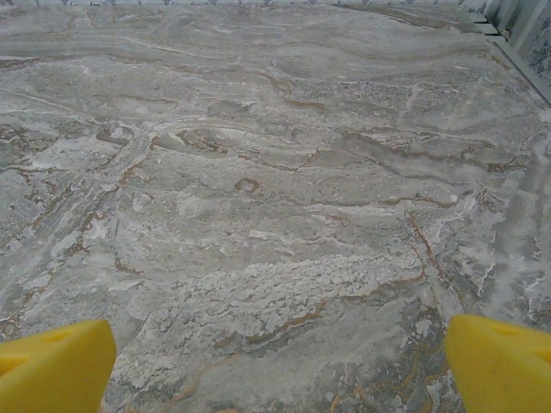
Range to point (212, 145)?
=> 22.6 centimetres
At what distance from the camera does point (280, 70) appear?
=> 28.5 centimetres
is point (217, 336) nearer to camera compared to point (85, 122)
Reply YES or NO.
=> YES
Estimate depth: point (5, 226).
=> 18.4 centimetres
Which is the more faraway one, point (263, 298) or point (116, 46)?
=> point (116, 46)
